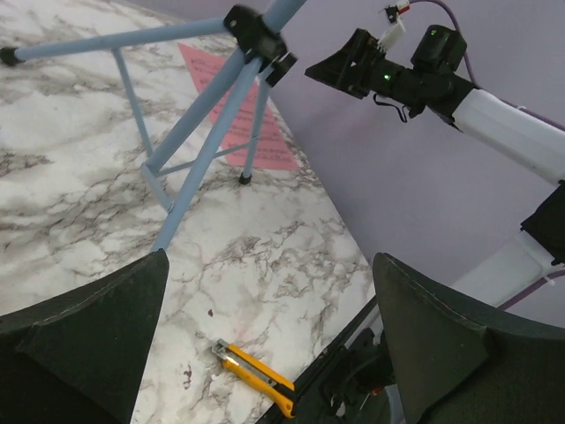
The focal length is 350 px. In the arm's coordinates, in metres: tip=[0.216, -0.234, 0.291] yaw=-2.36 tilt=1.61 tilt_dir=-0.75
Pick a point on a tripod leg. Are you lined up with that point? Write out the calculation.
Tripod leg: pixel (244, 83)
Spot straight below the gripper: (69, 398)
Gap right in the image ~ -0.011 m (measured in the arm's xy plane; from this camera angle, the point appears right of the landing spot)
Gap up in the image ~ 0.199 m
Image right, in the arm's axes = (cos(yaw), sin(yaw)) = (cos(-2.36), sin(-2.36)) = (-0.710, -0.704)
Image up, in the arm's axes = (-sin(yaw), cos(yaw)) = (0.704, -0.710)
Move = gap right * image right + gap up * image up = -0.011 * (-0.710, -0.704) + 0.199 * (0.704, -0.710) = (0.148, -0.134) m
Goal = tip + move = (0.216, -0.234) + (0.148, -0.134) = (0.364, -0.368) m
Length of the move = sqrt(0.148**2 + (-0.134)**2) = 0.200 m
Lined up (within 0.02 m)? 0.200 >= 0.02, so no
